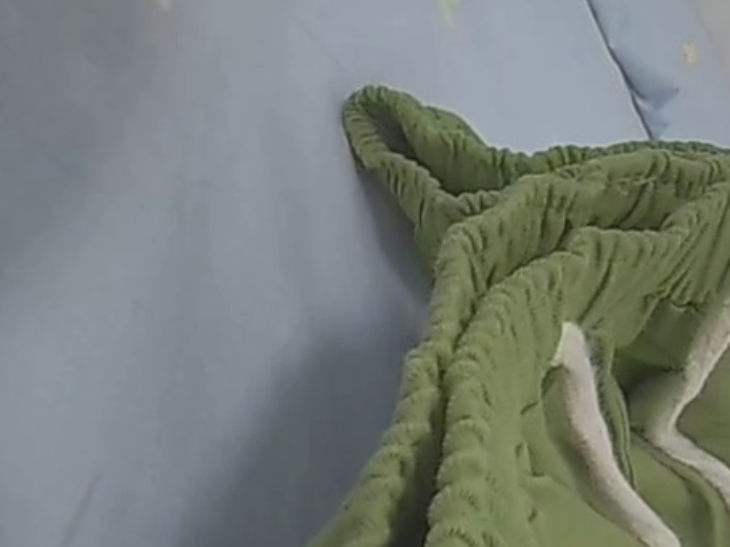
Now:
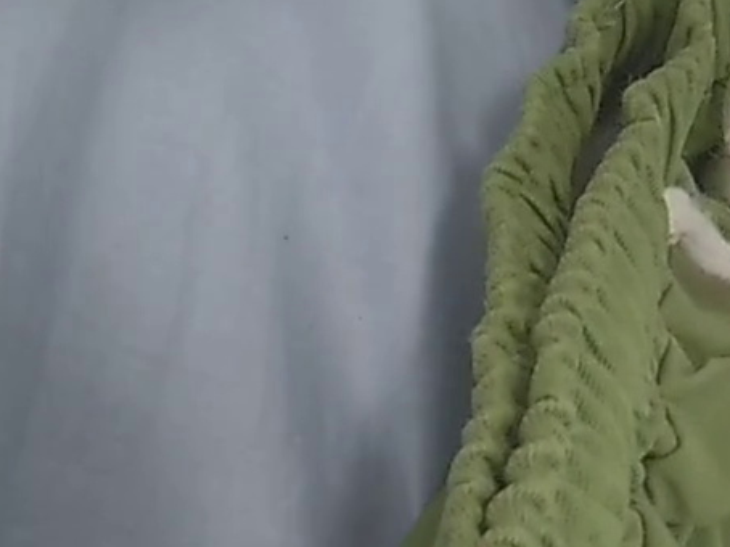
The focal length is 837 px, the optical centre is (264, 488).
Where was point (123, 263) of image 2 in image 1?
out of view
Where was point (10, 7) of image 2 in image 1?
out of view
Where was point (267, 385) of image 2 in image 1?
out of view
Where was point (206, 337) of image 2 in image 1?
out of view
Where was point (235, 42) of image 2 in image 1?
out of view
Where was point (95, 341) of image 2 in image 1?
out of view
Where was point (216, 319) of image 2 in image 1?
out of view
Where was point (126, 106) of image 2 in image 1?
out of view
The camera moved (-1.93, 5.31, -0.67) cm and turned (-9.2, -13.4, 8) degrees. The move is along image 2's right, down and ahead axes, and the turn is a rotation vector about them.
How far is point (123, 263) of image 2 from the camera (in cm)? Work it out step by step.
In image 1: out of view, so can't triangulate
Depth by eye ≈ 10.9 cm
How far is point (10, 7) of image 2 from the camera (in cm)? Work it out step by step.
In image 1: out of view, so can't triangulate
Depth by eye ≈ 10.1 cm
